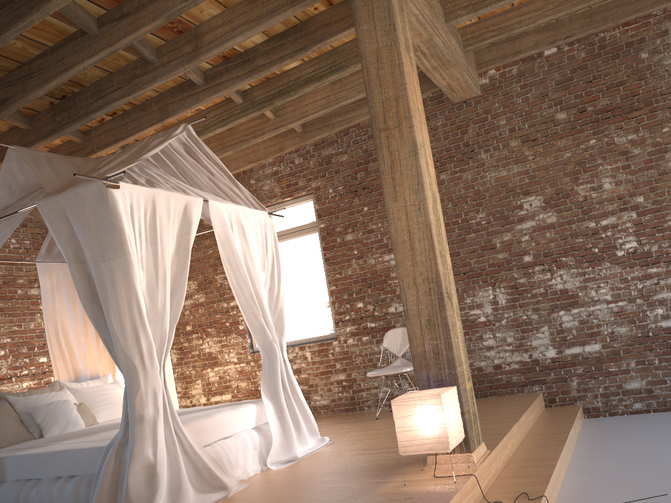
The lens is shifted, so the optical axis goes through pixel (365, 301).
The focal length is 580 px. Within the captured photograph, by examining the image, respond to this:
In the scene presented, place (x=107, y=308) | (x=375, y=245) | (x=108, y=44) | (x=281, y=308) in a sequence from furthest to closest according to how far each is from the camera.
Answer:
1. (x=375, y=245)
2. (x=281, y=308)
3. (x=108, y=44)
4. (x=107, y=308)

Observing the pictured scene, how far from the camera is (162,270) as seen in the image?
379 cm

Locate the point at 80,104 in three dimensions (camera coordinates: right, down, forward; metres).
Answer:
(-2.56, -1.77, 5.19)

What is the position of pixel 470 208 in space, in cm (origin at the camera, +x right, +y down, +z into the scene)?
(112, -99, 616)

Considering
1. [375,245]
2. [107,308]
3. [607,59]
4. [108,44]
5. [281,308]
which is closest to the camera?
[107,308]

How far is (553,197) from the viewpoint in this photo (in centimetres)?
580

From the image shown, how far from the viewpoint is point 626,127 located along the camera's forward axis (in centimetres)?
551

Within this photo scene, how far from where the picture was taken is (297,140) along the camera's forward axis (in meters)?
6.96

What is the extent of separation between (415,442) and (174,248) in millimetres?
2116

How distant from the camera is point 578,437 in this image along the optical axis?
502 cm

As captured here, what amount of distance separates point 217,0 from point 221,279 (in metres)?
3.83

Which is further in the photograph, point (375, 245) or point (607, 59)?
point (375, 245)

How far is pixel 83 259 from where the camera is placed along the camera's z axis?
3.71 meters

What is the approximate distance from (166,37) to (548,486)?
4.41 meters

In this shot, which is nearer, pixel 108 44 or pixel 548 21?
pixel 108 44

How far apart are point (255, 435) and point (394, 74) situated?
2.83 meters

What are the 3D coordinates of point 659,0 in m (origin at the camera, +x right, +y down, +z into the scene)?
(2.70, -2.77, 5.32)

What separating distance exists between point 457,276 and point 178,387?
4163 millimetres

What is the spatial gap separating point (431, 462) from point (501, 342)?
2.69 meters

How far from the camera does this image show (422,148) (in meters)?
3.70

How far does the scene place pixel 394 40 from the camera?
367 centimetres

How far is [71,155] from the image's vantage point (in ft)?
19.9

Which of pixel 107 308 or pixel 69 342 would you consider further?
pixel 69 342
